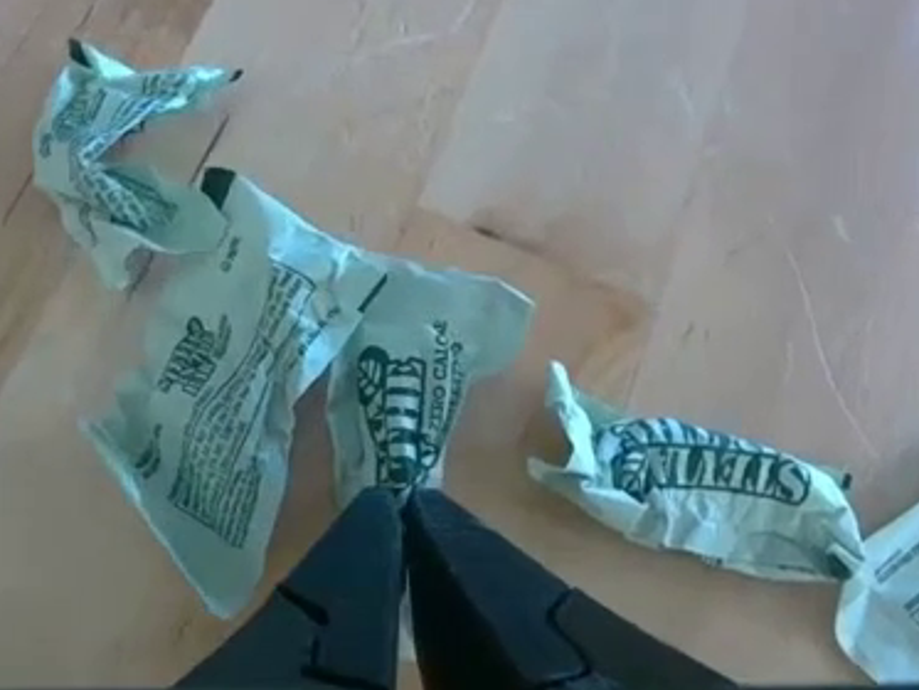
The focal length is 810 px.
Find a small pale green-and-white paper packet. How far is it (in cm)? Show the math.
Location: (705, 496)
Endpoints: (673, 548), (718, 434)
Size in pixels = √((718 − 673)² + (548 − 434)²) = 123 px
True size ≈ 1.8 cm
Distance from the camera = focal length × true size / size in pixels = 810 × 1.8 / 123 = 11.9 cm
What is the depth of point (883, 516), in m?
0.126
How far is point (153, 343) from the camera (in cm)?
12.0
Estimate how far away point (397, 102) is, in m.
0.137
